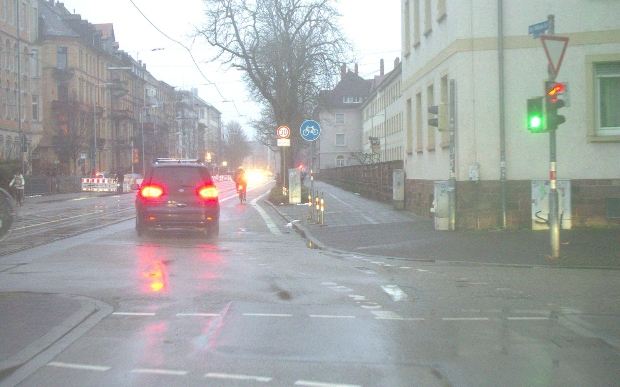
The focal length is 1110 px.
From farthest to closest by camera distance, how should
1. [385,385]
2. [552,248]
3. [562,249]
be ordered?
[552,248]
[562,249]
[385,385]

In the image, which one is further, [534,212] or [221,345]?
[534,212]

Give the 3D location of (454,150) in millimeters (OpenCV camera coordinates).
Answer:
(3444, -915, 25999)

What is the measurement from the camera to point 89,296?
13013 millimetres

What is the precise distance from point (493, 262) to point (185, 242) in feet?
25.1

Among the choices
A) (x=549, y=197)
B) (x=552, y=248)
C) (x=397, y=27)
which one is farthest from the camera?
(x=397, y=27)

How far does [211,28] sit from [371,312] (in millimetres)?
51104

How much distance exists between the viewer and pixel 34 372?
8.40 metres

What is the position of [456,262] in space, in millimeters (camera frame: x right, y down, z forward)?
(2631, 1277, 19645)

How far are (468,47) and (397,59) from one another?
26.4 feet

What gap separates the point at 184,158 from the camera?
25614 millimetres

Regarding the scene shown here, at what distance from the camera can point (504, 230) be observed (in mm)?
23424

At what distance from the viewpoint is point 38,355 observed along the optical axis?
928cm

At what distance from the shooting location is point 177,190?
24.3m

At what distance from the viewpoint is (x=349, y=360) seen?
9.14m

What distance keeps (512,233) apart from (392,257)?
360 cm

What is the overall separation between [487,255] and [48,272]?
7.88 meters

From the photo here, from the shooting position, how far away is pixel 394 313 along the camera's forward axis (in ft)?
40.4

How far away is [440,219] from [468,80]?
224 inches

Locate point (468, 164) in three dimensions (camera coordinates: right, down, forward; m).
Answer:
(3.47, -0.54, 23.95)

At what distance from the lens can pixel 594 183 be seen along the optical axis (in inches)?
904

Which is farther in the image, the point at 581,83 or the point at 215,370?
the point at 581,83

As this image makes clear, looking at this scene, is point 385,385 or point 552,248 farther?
point 552,248
